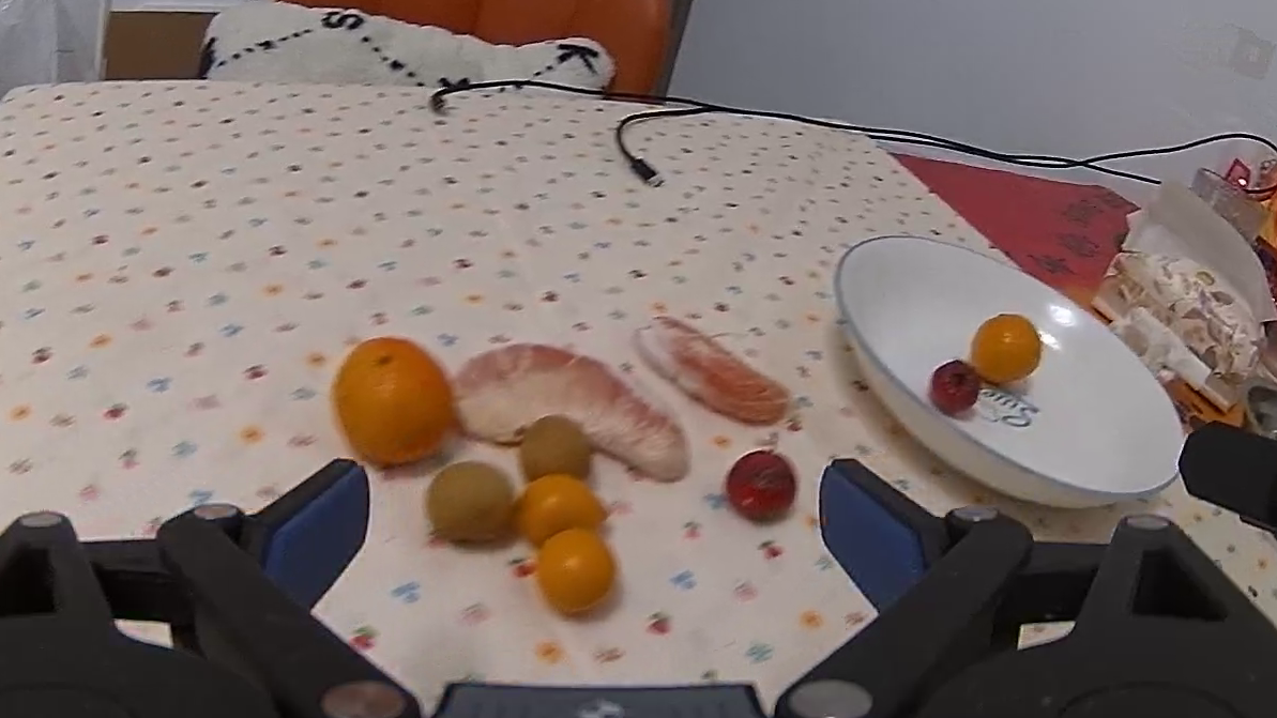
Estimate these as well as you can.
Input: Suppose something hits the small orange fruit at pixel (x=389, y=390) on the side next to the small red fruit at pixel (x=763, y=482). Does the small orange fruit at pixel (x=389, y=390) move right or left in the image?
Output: left
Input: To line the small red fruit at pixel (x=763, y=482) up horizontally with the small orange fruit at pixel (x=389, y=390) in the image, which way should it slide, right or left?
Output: left
